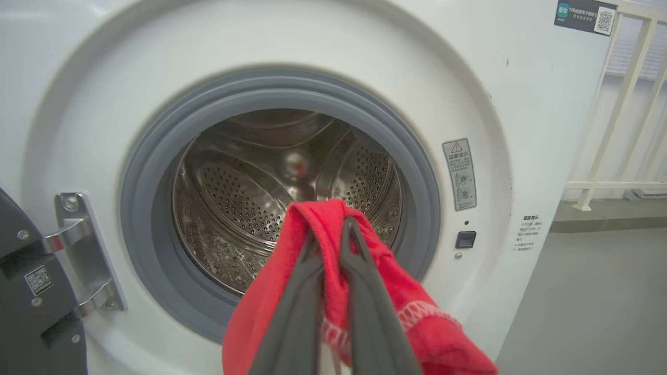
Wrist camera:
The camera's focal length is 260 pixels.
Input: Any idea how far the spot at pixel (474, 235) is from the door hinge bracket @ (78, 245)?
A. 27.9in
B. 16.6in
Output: B. 16.6in
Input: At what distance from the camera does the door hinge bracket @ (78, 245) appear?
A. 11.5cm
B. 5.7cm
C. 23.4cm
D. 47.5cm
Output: C. 23.4cm
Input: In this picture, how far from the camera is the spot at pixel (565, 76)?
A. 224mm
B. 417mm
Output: A. 224mm
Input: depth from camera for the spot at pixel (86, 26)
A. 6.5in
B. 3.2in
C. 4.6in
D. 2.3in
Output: A. 6.5in
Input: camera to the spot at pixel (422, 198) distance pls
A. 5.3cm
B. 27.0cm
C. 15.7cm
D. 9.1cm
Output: B. 27.0cm
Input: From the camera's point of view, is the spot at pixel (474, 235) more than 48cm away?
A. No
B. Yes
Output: A. No
